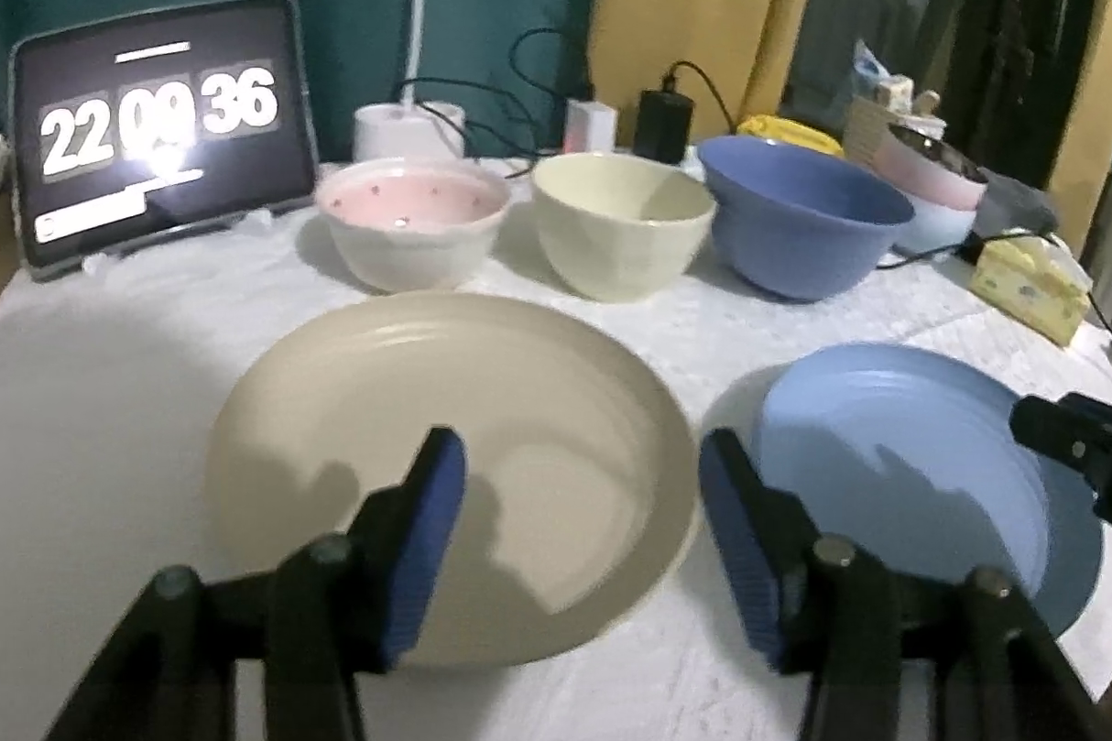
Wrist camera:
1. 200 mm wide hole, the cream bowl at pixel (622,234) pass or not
Yes
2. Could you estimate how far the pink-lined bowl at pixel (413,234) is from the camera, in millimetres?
275 mm
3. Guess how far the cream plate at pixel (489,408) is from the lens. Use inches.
10 in
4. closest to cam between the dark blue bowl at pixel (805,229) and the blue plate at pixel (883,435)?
The blue plate
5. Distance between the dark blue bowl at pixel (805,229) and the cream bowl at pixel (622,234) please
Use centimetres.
11 cm
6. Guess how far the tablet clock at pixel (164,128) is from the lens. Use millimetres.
309 mm
